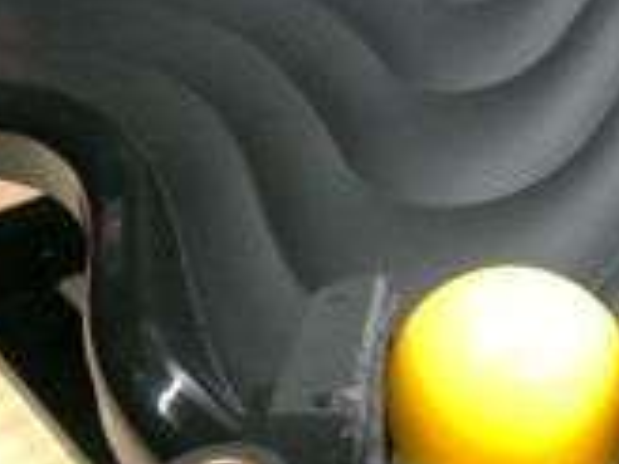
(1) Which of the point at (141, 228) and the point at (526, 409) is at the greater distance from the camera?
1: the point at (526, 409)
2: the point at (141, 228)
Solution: 2
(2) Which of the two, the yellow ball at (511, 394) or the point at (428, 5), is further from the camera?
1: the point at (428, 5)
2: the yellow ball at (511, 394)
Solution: 1
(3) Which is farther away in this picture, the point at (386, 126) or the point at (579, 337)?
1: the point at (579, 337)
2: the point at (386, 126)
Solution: 2
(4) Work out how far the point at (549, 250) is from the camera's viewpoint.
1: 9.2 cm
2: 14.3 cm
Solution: 2
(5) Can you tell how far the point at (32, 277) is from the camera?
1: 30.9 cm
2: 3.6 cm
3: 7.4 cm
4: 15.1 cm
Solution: 1
